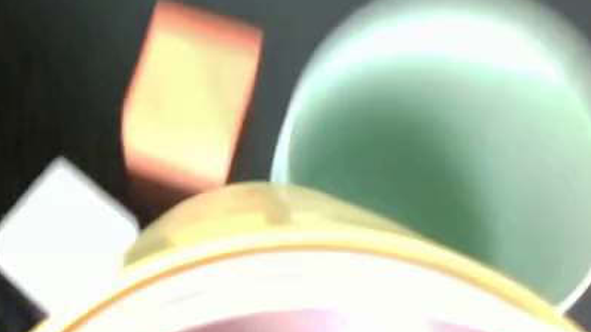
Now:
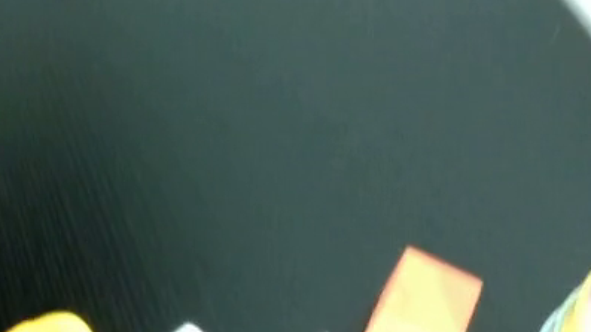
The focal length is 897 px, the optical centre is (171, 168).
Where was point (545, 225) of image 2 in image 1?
out of view
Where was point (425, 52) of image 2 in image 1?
out of view
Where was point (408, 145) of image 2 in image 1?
out of view
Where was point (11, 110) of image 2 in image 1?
out of view
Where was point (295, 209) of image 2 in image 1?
out of view
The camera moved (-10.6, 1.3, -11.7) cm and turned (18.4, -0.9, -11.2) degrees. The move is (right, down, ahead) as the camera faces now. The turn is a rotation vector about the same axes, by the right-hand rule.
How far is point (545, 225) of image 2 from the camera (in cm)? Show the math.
In image 1: out of view, so can't triangulate
Depth ≈ 46.7 cm
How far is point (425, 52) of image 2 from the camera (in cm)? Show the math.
In image 1: out of view, so can't triangulate
Depth ≈ 52.7 cm
